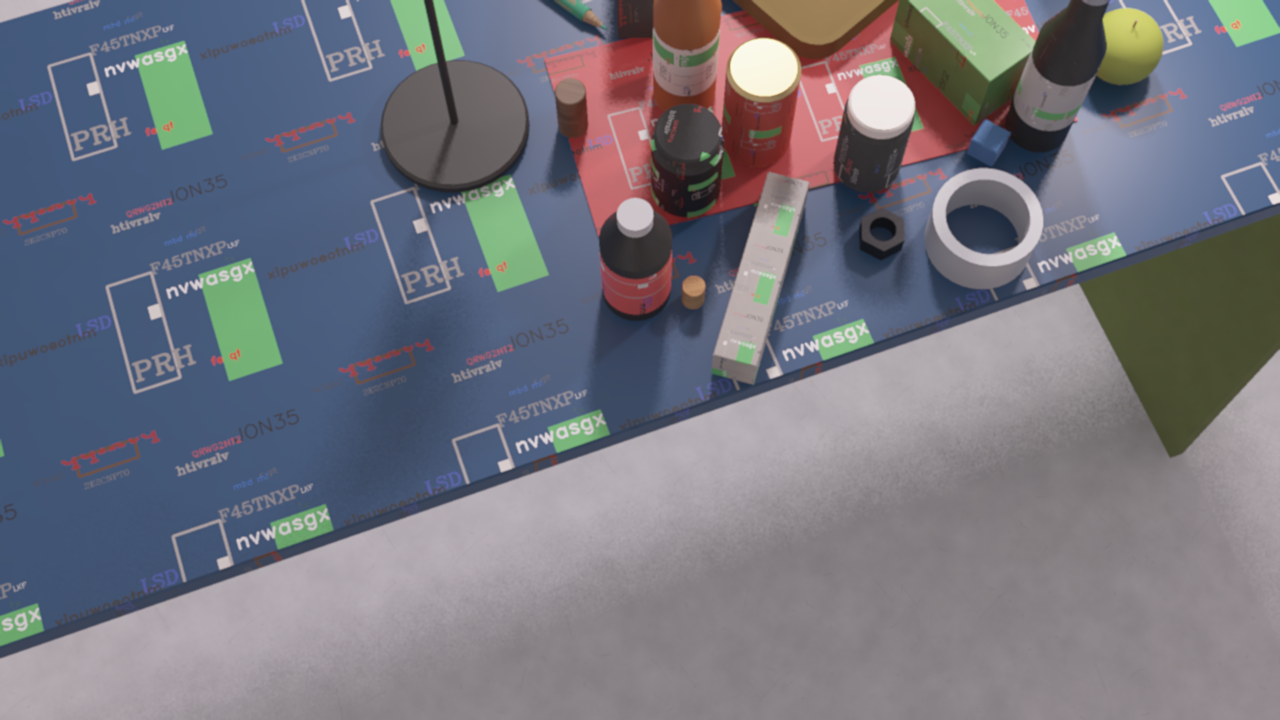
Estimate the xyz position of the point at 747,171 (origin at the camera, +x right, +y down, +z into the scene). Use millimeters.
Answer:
(101, -177, 1504)

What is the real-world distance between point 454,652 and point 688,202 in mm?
977

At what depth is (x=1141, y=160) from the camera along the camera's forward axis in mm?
1509

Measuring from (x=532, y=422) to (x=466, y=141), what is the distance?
0.934ft

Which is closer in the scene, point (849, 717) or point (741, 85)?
point (741, 85)

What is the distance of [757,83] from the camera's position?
4.589 feet

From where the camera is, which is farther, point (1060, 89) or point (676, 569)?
point (676, 569)

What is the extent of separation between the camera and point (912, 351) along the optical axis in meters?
2.374

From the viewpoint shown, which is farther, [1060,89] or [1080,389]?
[1080,389]

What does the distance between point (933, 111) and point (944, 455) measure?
0.883 m

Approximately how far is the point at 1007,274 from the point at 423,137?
1.817 ft

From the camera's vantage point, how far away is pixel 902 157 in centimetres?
145.8

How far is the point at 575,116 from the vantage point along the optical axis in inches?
58.37

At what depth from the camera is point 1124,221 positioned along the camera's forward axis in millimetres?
1484

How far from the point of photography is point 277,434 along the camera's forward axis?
140.8 centimetres

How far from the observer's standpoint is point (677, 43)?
141.3 cm

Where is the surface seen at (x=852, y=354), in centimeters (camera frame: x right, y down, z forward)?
(19.1, -0.5, 144.0)
